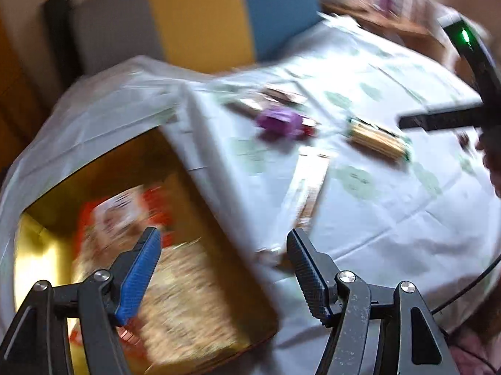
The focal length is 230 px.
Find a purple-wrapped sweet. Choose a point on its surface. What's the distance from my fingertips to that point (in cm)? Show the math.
Where the fingertips would meet: at (222, 229), depth ≈ 13.1 cm
Purple-wrapped sweet: at (279, 119), depth ≈ 29.5 cm
Forward = object depth − fingertip depth = 29.5 − 13.1 = 16.4 cm
Right of the fingertips ≈ 7.7 cm
Down from the fingertips ≈ -10.3 cm
Straight-line distance = √(forward² + right² + down²) = √(16.4² + 7.7² + (-10.3)²) = 20.8 cm
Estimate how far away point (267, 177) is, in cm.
26.6
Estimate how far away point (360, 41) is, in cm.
62.4
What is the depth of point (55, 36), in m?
0.70
